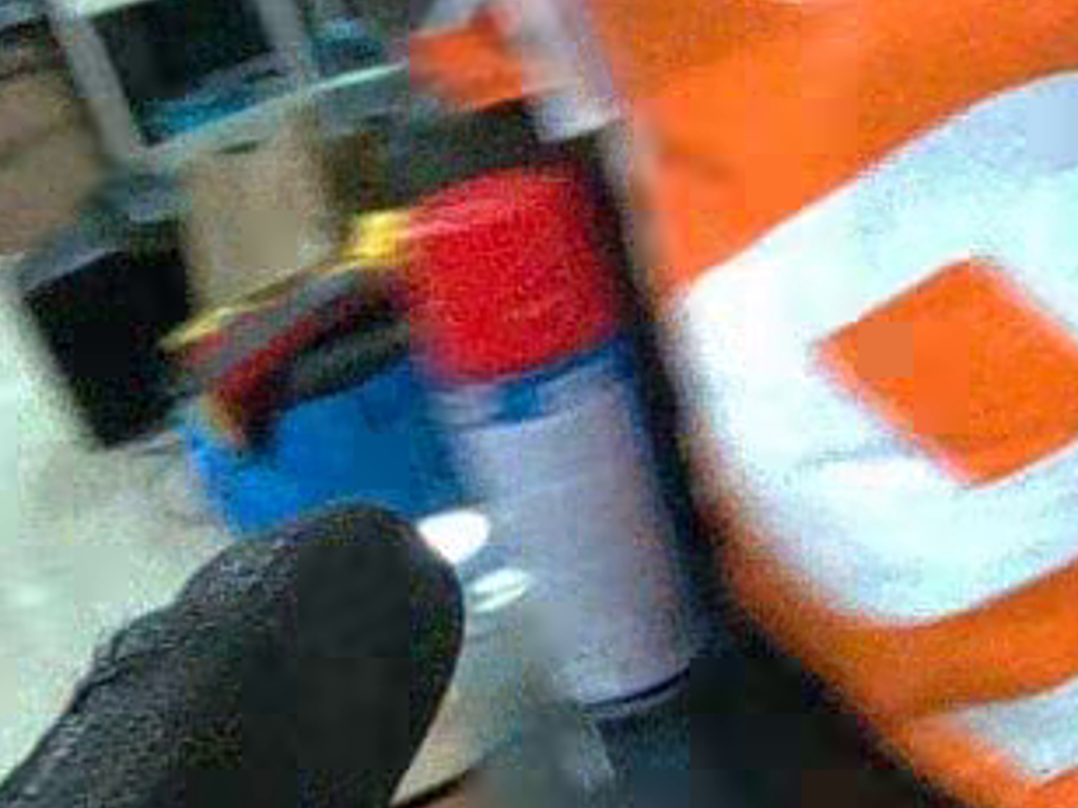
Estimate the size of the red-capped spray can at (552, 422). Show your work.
Actual size: about 19.5 cm
Endpoints: (474, 178), (640, 698)
Apparent size = sqrt((640 - 474)^2 + (698 - 178)^2) = 546 px
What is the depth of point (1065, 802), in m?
0.419
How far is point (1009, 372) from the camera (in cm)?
36.1
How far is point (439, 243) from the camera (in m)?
0.438
